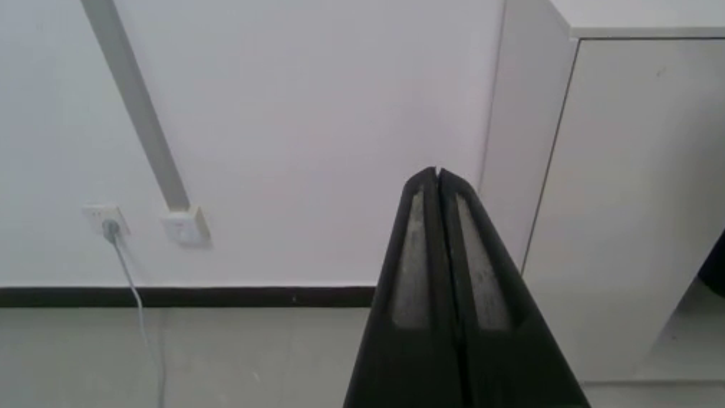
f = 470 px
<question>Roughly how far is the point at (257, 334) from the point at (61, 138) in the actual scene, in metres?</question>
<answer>approx. 0.529 metres</answer>
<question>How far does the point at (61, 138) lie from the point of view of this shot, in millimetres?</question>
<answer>approx. 823 millimetres</answer>
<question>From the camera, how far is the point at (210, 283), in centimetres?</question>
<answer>approx. 105.6 centimetres</answer>
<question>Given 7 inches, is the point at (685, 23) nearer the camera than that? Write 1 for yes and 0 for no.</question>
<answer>0</answer>
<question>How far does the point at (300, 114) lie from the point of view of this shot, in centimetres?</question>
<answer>approx. 76.2 centimetres</answer>
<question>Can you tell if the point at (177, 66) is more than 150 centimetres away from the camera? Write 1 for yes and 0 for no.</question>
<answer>0</answer>
